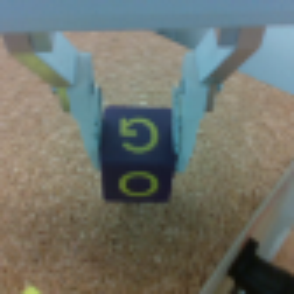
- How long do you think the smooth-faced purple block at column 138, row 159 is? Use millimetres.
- close to 50 millimetres
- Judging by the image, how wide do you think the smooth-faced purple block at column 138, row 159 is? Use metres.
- 0.034 metres, roughly.
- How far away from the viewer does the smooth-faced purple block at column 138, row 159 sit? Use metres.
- Roughly 0.176 metres.
